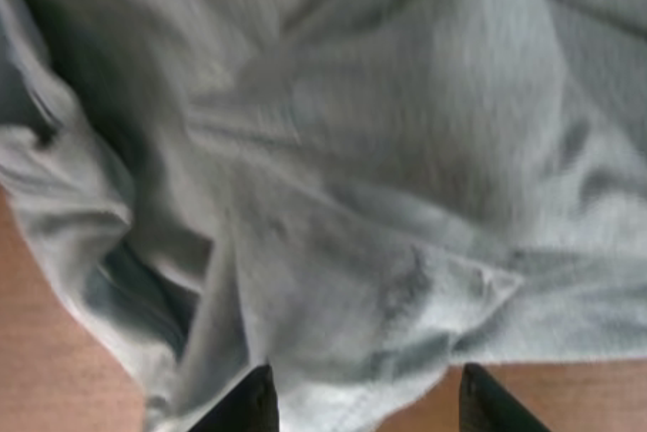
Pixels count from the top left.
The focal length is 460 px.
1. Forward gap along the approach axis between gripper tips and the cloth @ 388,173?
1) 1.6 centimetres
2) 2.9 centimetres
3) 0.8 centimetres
2
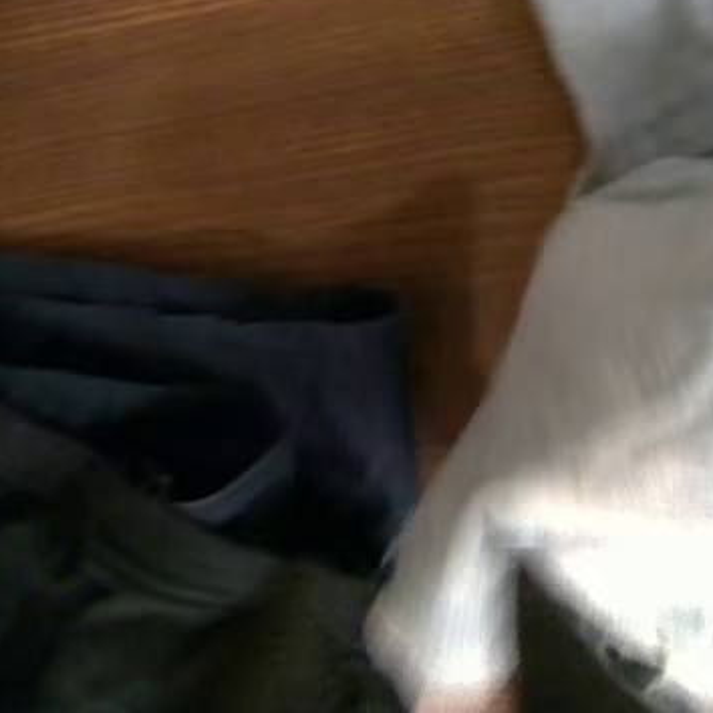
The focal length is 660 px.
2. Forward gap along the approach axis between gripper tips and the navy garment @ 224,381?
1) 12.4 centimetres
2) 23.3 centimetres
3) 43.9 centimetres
1
